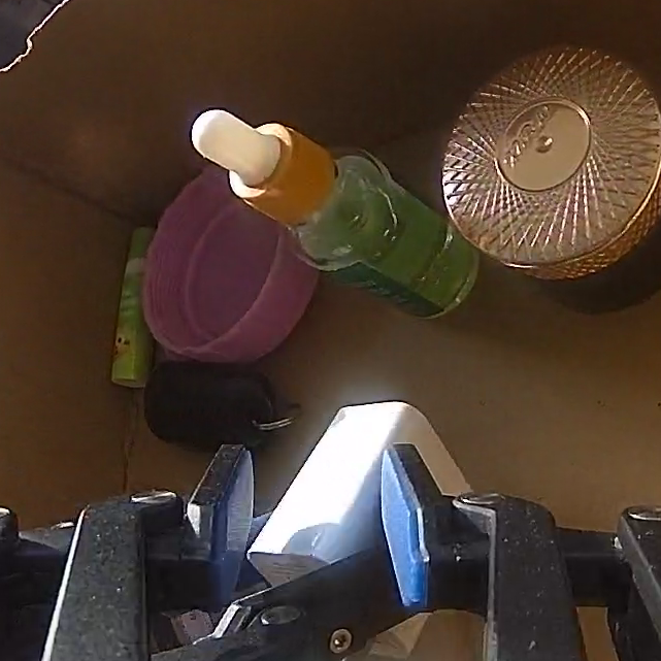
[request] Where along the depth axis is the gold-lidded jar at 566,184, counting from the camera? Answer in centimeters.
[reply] 15.3 cm from the camera.
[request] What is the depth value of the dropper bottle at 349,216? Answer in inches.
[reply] 6.7 in.
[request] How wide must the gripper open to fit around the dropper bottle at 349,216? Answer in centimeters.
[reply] Probably around 2.6 cm.
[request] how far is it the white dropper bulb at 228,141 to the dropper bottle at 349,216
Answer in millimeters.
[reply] I'd say 34 mm.
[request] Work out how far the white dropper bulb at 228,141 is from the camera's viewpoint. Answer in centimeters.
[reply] It's 15.1 cm away.
